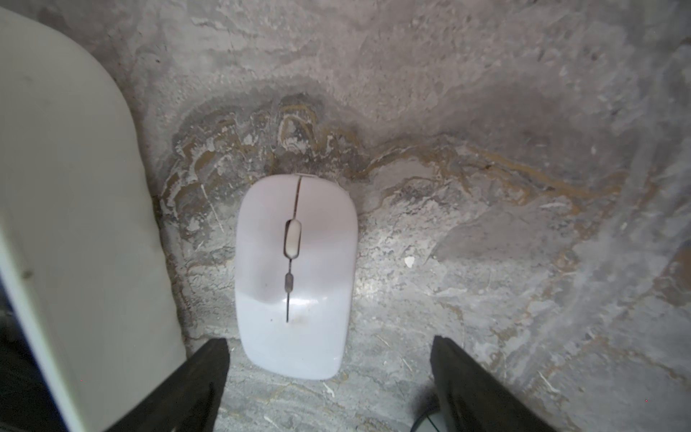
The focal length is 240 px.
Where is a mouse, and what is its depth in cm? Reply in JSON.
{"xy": [296, 230], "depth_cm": 10.4}
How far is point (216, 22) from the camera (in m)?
0.105
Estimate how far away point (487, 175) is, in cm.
10.9
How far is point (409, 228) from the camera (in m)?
0.120
